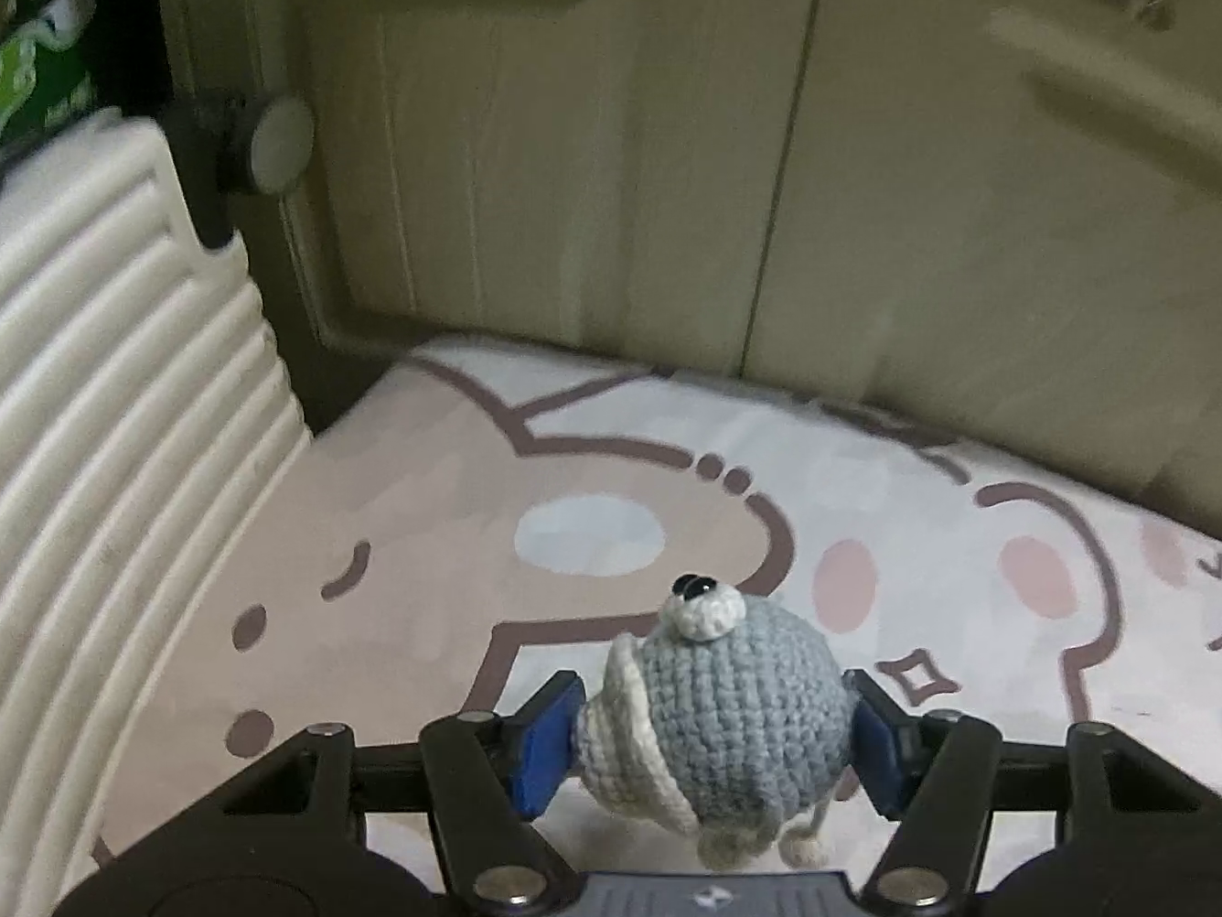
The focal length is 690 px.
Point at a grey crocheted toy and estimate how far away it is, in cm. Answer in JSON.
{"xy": [714, 728], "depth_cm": 11.6}
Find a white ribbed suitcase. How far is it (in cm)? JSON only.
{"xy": [141, 415], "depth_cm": 19.5}
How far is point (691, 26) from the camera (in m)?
0.22
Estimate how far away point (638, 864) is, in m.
0.21
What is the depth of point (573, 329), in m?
0.36
